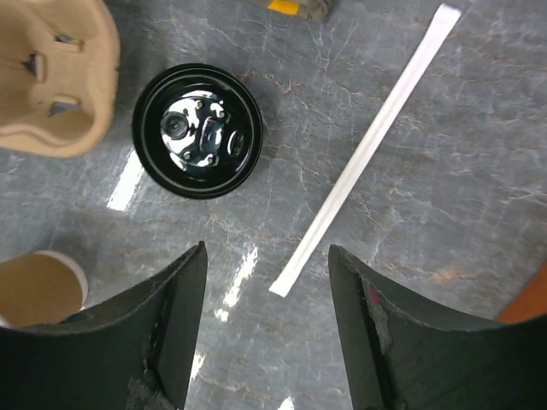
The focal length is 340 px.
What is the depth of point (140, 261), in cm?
27.4
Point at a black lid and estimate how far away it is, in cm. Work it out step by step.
Pixel: (197, 117)
Opposite edges: (197, 64), (197, 198)
Apparent size = 198 - 64 = 134 px
Actual size ≈ 8.9 cm
Depth = focal length × actual size / apparent size = 340 × 8.9 / 134 = 22.6 cm
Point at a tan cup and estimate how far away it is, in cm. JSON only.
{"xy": [43, 284], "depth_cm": 23.3}
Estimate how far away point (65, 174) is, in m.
0.257
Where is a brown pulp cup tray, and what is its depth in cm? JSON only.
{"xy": [60, 44], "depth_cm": 23.0}
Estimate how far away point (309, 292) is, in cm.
27.7
